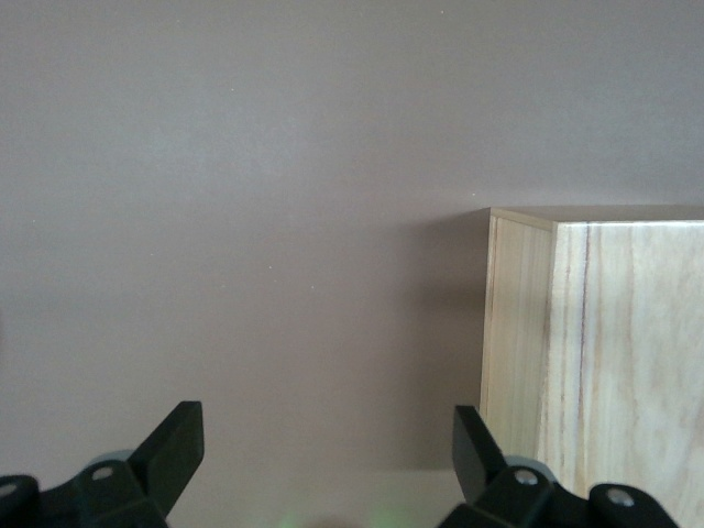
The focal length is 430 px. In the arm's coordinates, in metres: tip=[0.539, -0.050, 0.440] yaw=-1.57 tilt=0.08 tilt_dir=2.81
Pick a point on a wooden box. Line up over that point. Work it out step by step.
Wooden box: pixel (592, 371)
Going straight down, the gripper lands at: (356, 262)
Error right in the picture ≈ 0.231 m
Error up in the picture ≈ -0.079 m
Picture right, in the arm's axes = (cos(yaw), sin(yaw)) = (cos(-1.57), sin(-1.57)) = (0.001, -1.000)
Picture up, in the arm's axes = (-sin(yaw), cos(yaw)) = (1.000, 0.001)
Move = error right * picture right + error up * picture up = 0.231 * (0.001, -1.000) + (-0.079) * (1.000, 0.001) = (-0.079, -0.231) m
New position = tip + move = (0.539, -0.050) + (-0.079, -0.231) = (0.460, -0.281) m
Distance to move = sqrt((-0.079)^2 + (-0.231)^2) = 0.244 m
Lined up already (within 0.02 m)? 0.244 >= 0.02, so no
